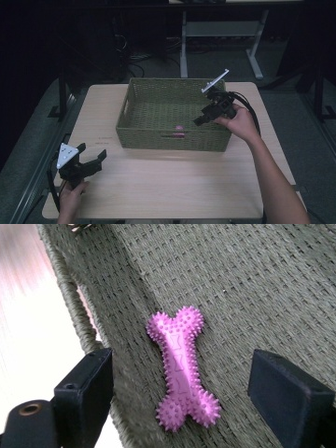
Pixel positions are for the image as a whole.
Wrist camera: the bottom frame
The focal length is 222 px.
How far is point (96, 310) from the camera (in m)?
0.201
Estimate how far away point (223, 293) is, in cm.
24.9
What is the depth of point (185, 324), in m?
0.218
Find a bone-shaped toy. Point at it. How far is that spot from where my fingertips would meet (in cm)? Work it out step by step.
Where the fingertips would meet: at (176, 359), depth: about 11.2 cm
Bone-shaped toy: at (181, 370), depth: about 20.7 cm
Ahead = object depth - fingertip depth = 20.7 - 11.2 = 9.5 cm
Right of the fingertips: about 1.2 cm
Down from the fingertips: about 1.6 cm
Straight-line distance = sqrt(ahead^2 + right^2 + down^2) = sqrt(9.5^2 + 1.2^2 + 1.6^2) = 9.7 cm
